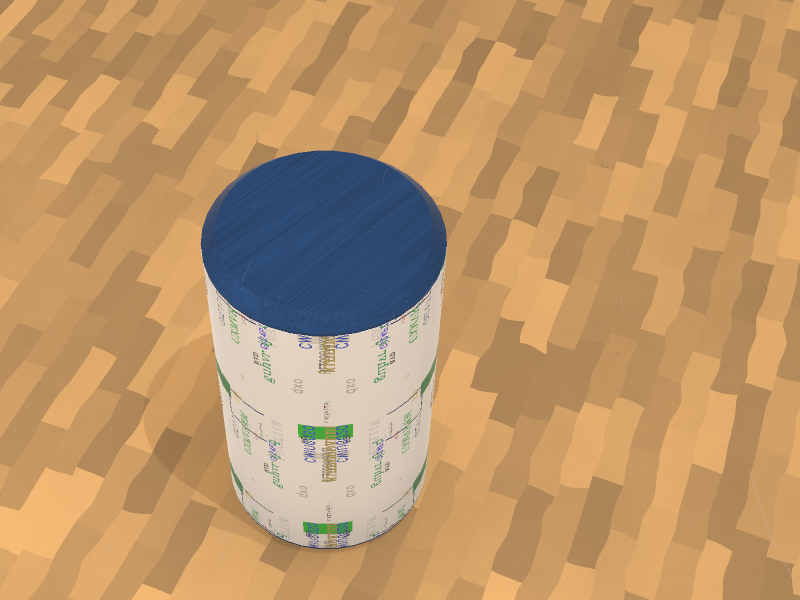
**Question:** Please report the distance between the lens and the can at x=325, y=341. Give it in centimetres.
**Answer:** 32.0 centimeters

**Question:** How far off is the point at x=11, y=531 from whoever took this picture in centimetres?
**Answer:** 41.0 centimeters

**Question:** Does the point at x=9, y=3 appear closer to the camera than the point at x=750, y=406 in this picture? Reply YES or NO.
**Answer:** NO

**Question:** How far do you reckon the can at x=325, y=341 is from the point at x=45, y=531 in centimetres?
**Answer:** 14.8 centimeters

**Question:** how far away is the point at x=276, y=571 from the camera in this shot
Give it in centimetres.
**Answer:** 40.5 centimeters

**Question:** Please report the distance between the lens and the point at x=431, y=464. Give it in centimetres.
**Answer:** 43.2 centimeters

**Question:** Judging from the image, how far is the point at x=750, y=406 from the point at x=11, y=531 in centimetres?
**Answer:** 25.9 centimeters

